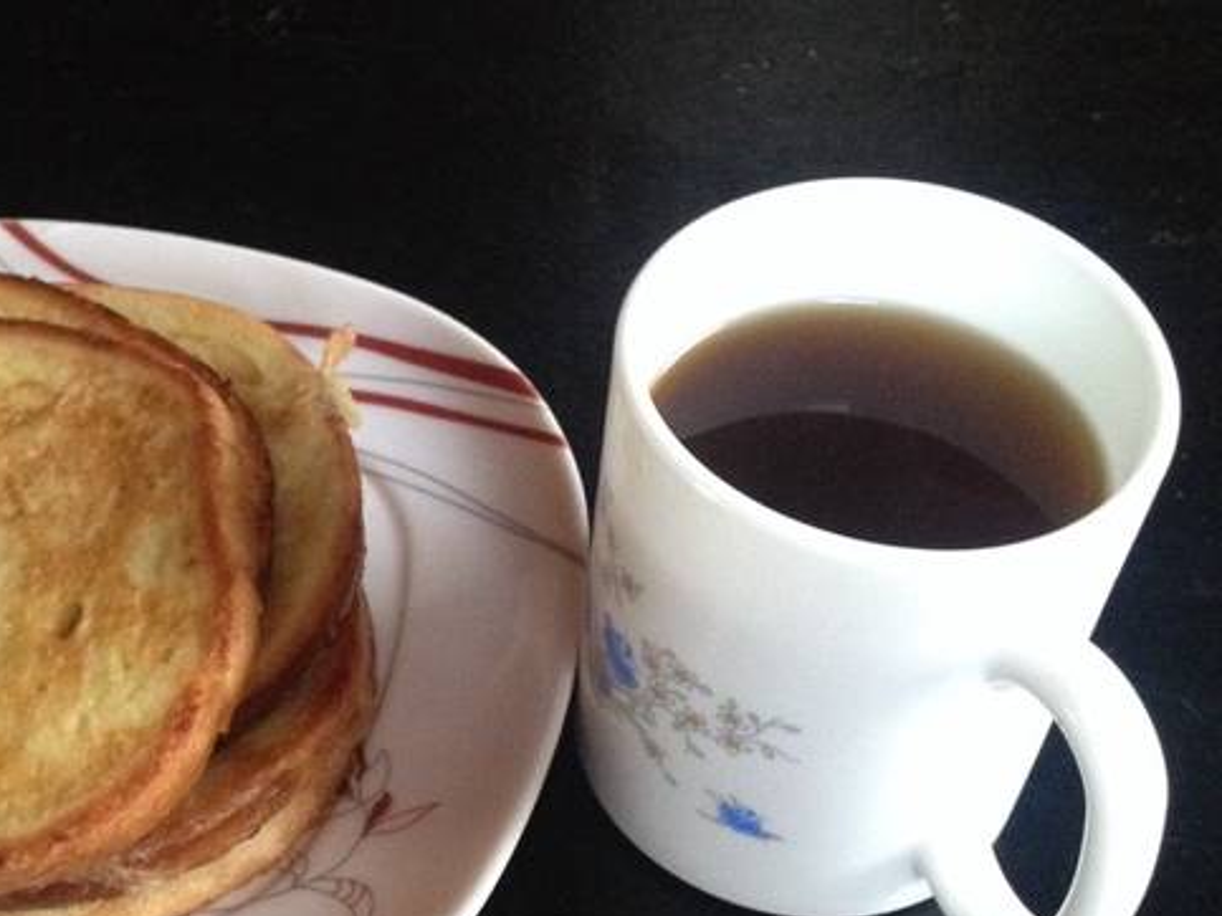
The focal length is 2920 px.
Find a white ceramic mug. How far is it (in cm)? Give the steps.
Location: (869, 643)
Endpoints: (861, 180), (884, 909)
Size in the image = sqrt((884 - 861)^2 + (909 - 180)^2) = 729 px
Actual size ≈ 10.9 cm
Depth = focal length * actual size / size in the image = 2920 * 10.9 / 729 = 43.7 cm
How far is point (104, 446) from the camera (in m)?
0.482
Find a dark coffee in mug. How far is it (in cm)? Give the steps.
Location: (884, 426)
Endpoints: (656, 380), (1106, 476)
Size in the image = sqrt((1106 - 656)^2 + (476 - 380)^2) = 460 px
Actual size ≈ 7.2 cm
Depth = focal length * actual size / size in the image = 2920 * 7.2 / 460 = 45.7 cm
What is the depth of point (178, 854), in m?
0.455
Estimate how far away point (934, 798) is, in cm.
44.3
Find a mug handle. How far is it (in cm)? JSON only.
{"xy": [1104, 838], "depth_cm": 41.0}
